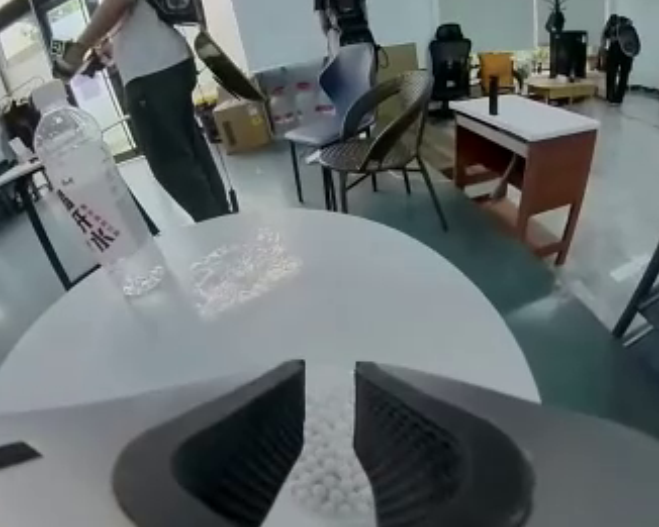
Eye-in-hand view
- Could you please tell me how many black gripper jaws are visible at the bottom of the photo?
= Two jaws
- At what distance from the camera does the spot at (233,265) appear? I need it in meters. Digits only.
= 0.33
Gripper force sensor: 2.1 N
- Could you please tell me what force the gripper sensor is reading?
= The gripper force sensor is reading 2.1 N.
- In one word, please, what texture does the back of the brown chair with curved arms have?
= Woven
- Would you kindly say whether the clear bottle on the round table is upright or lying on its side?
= It is upright
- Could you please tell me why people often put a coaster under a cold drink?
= A coaster protects the surface underneath from moisture that forms on the outside of the glass.
